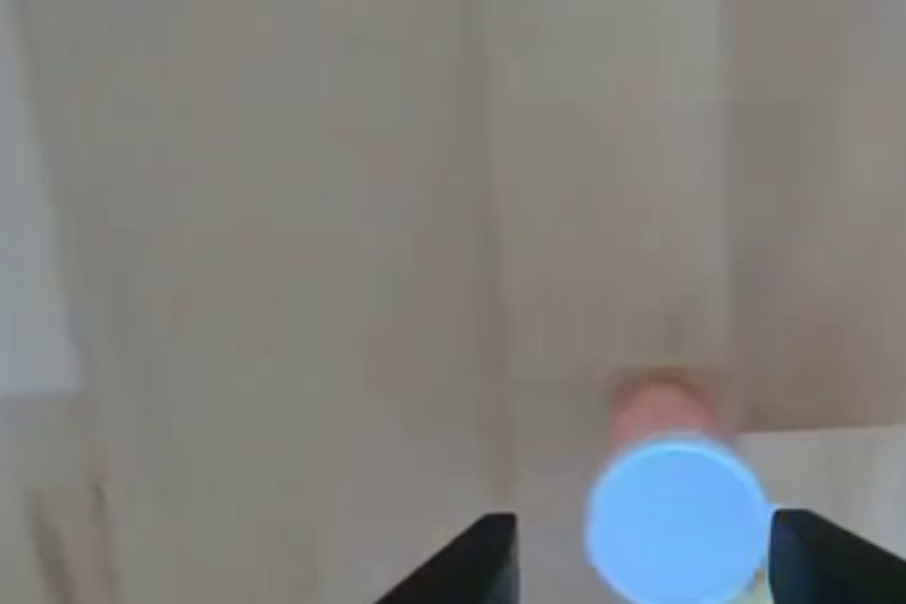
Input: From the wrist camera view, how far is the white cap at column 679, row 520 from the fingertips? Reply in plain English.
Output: Measured at the fingertips, my distance to the white cap at column 679, row 520 is 0.5 centimetres.
